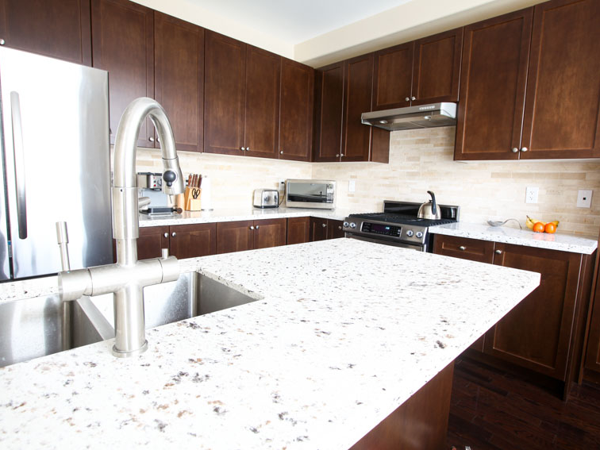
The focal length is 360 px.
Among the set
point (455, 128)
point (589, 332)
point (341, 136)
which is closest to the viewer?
point (589, 332)

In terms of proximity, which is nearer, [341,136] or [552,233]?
[552,233]

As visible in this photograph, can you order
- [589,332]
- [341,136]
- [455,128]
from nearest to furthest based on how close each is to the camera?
[589,332], [455,128], [341,136]

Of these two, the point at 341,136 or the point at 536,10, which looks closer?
the point at 536,10

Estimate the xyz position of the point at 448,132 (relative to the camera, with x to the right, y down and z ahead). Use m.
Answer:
(1.26, -0.79, 3.04)

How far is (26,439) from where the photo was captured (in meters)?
0.40

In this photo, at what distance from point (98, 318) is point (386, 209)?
300 centimetres

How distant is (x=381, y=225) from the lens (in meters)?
2.77

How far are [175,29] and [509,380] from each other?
3.36 m

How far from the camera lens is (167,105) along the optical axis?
2.79 meters

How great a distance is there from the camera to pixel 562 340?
205 cm

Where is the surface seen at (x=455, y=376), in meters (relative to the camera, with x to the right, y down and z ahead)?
(0.95, 0.92, 2.18)

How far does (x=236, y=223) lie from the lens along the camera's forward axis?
2.94 metres

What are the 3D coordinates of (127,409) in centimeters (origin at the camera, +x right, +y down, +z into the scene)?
(-21, 23, 46)

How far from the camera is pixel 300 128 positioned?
372 centimetres

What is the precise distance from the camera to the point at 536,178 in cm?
256

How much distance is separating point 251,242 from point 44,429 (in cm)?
265

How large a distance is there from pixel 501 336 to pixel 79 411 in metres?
2.43

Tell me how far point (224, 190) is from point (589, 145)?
2.84 meters

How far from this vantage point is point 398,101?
3.02 m

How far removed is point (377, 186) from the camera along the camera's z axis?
3622mm

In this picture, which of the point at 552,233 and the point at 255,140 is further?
the point at 255,140

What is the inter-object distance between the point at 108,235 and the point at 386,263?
1.65 m
